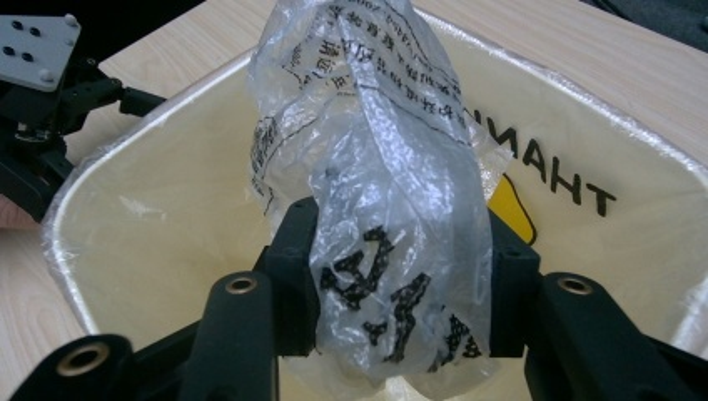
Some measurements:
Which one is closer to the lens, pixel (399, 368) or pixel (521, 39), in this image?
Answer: Pixel (399, 368)
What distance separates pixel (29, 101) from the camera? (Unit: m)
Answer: Roughly 0.195 m
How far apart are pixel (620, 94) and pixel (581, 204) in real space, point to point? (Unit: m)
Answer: Roughly 0.231 m
